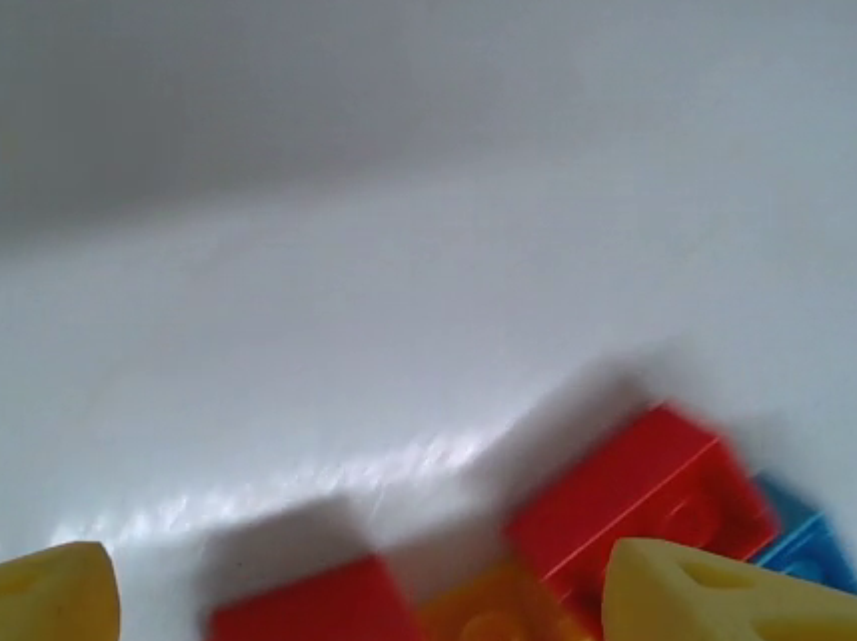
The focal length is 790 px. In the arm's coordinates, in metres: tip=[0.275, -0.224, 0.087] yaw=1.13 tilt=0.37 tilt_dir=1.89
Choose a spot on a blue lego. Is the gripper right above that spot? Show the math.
Blue lego: pixel (806, 552)
Where the gripper would land: (265, 396)
Offset right in the image ≈ 0.118 m
Offset up in the image ≈ -0.043 m
Image right, in the arm's axes = (cos(yaw), sin(yaw)) = (cos(1.13), sin(1.13)) = (0.427, 0.904)
Image up, in the arm's axes = (-sin(yaw), cos(yaw)) = (-0.904, 0.427)
Move = offset right · image right + offset up · image up = 0.118 · (0.427, 0.904) + (-0.043) · (-0.904, 0.427) = (0.089, 0.088) m
Goal = tip + move = (0.275, -0.224) + (0.089, 0.088) = (0.364, -0.136) m
Distance to move = √(0.089² + 0.088²) = 0.125 m
Lined up (within 0.02 m)? 0.125 ≥ 0.02, so no
